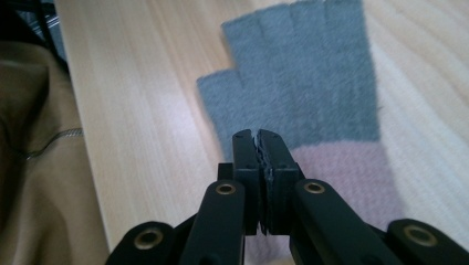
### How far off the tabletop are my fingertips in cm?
3.6

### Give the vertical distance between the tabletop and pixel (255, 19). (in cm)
0.0

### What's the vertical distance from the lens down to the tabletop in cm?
14.6

